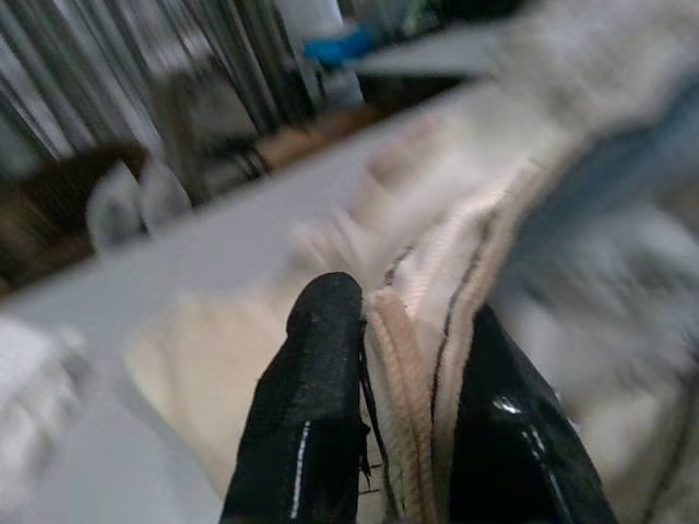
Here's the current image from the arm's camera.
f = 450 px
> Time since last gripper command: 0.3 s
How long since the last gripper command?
0.3 s
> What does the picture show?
Two black gripper fingers pinch the stitched edge of a pale piece of fabric above a light-coloured table in a cluttered room.
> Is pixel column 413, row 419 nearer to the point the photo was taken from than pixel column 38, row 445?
yes
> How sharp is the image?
The fingertips and nearby fabric edge are fairly clear, but the rest is quite blurry.
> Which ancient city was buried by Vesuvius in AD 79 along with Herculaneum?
Pompeii
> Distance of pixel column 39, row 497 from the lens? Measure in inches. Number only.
13.1
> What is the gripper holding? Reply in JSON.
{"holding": "stitched edge of pale fabric"}
